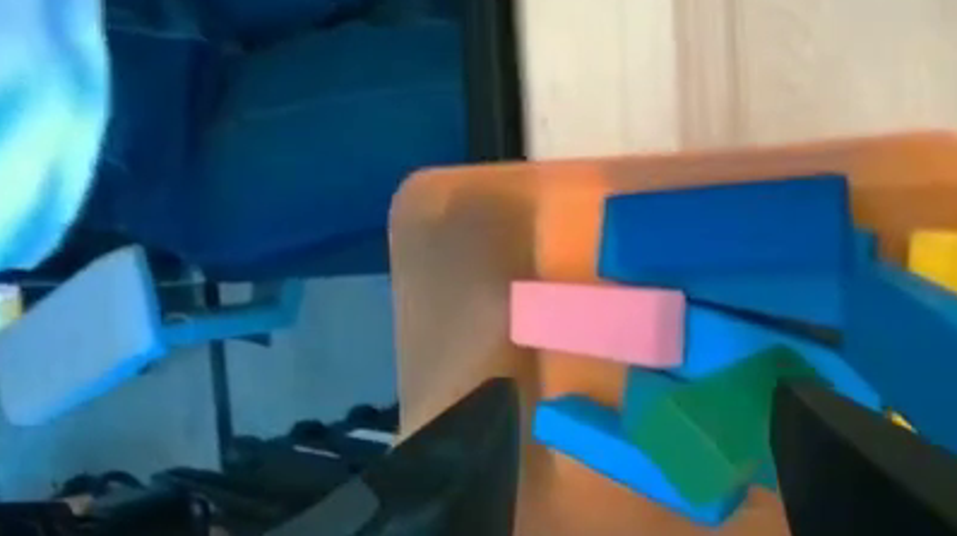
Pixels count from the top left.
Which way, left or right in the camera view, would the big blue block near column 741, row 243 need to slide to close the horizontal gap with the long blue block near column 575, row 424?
left
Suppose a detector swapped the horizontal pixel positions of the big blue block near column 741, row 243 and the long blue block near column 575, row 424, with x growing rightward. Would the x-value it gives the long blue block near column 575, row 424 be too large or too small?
too large
